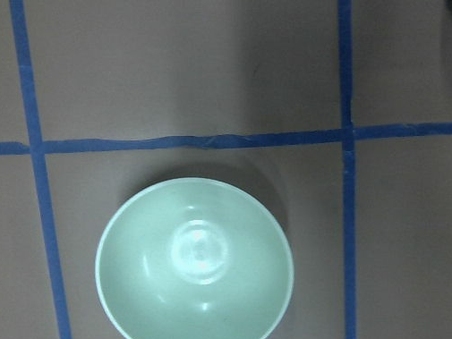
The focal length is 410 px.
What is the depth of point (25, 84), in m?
0.31
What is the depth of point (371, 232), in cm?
34.4
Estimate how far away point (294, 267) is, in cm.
34.8
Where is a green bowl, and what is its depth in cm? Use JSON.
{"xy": [194, 260], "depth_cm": 33.5}
